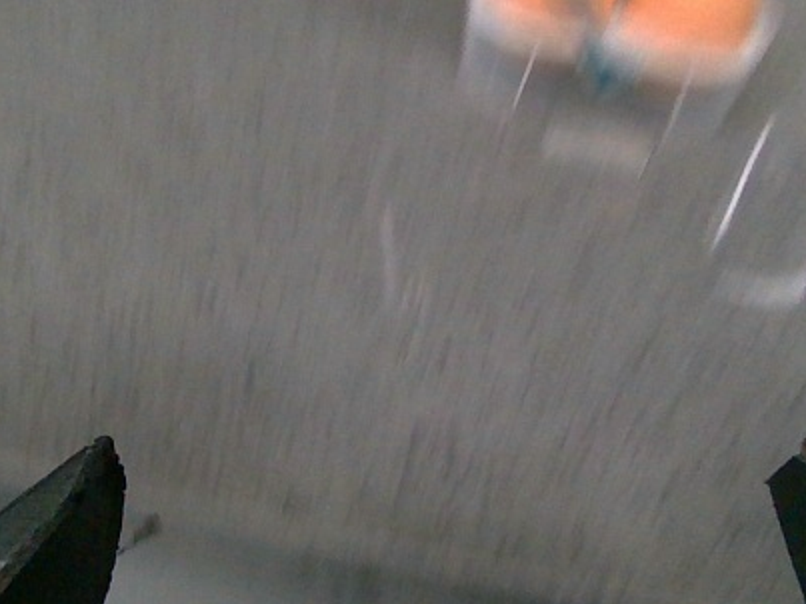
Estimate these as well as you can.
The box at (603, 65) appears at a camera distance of 0.254 m.
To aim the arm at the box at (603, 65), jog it 0.063 m right and 0.007 m up.
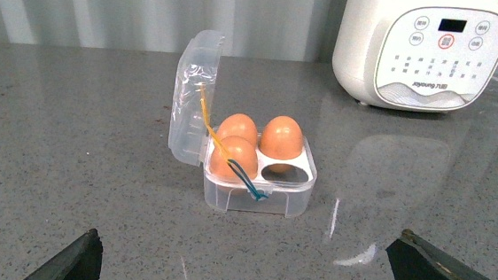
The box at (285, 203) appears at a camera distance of 0.308 m.
